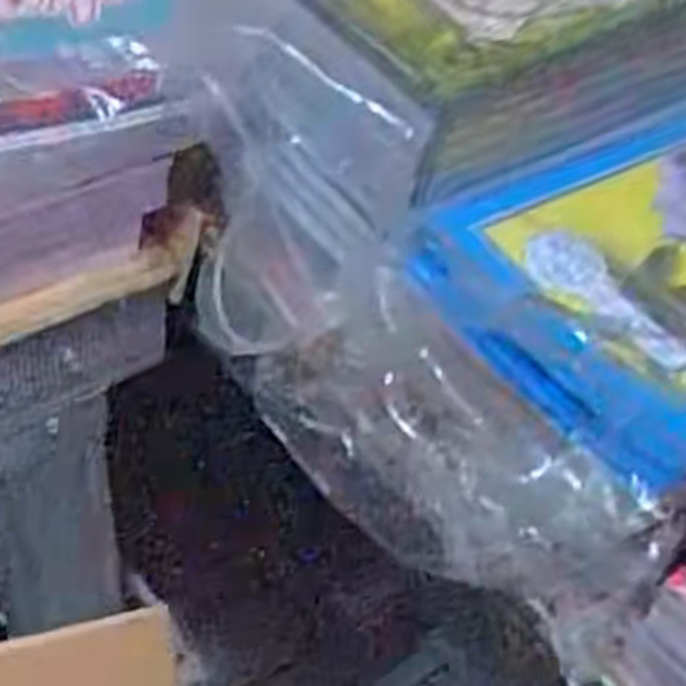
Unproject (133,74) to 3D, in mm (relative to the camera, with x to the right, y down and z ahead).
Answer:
(-92, -118, 540)

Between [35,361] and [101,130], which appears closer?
[101,130]

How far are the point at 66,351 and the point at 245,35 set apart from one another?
19.7 cm

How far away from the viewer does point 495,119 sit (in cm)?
54.3

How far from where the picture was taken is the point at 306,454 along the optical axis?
552mm

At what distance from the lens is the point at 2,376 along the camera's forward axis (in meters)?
0.600

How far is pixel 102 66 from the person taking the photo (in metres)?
0.545

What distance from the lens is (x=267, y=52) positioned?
0.517 metres

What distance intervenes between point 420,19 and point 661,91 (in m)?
0.130

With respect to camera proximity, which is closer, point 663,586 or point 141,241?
point 663,586

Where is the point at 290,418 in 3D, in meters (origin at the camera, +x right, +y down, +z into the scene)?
(-0.023, 0.034, 0.547)

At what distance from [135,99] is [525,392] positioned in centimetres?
21.2

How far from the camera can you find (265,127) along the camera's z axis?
0.551 meters

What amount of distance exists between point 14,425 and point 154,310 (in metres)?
0.098

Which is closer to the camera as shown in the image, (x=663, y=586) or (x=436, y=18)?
(x=663, y=586)

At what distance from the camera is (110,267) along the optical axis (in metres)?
0.613

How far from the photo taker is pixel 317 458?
54.8 cm

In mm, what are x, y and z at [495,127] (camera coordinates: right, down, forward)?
(66, -94, 546)

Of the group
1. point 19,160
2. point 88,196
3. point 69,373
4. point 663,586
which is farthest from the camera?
point 69,373

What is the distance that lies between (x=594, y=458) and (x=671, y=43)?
23.5cm

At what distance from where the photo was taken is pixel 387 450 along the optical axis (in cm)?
53.6

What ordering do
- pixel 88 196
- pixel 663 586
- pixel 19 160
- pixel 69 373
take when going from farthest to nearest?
pixel 69 373, pixel 88 196, pixel 19 160, pixel 663 586

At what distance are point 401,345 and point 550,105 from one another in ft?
0.438
